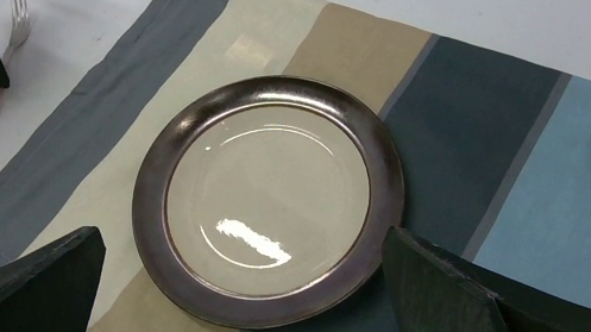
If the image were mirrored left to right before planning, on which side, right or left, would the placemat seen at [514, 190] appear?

left

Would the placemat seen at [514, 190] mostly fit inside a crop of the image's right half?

yes

